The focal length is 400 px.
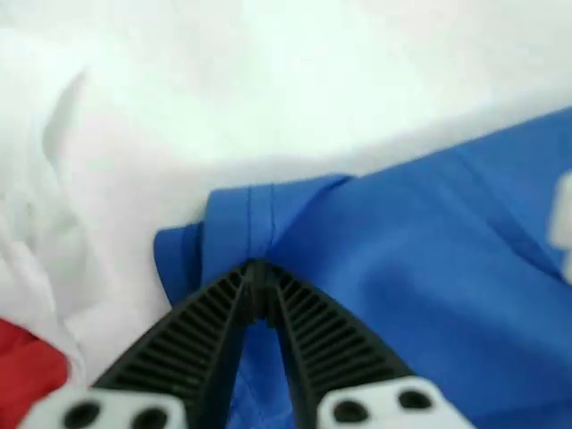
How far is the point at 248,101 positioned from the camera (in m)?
0.138

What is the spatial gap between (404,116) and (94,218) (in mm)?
116

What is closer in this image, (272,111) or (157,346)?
(157,346)

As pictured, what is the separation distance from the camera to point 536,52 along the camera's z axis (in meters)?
0.130

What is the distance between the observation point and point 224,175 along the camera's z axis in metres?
0.145

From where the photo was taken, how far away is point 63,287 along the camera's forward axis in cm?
14.1

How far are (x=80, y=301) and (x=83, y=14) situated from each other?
0.326ft

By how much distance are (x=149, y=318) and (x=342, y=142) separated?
104 mm

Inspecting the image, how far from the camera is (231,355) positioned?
0.335 feet

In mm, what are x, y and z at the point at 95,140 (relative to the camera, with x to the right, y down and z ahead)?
(-67, -26, 143)

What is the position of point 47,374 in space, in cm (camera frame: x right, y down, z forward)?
(-8.1, 5.5, 13.9)

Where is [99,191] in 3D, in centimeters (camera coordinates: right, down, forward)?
(-6.8, -0.8, 14.8)

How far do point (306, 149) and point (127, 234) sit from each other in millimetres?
75

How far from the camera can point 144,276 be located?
0.159m

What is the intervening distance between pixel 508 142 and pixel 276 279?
0.278ft

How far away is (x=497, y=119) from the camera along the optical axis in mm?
136

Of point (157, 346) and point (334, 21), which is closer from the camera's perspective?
point (157, 346)

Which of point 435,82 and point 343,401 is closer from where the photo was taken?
point 343,401

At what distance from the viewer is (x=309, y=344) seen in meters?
0.094

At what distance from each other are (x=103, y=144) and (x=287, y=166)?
0.066 metres

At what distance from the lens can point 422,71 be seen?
0.133 m
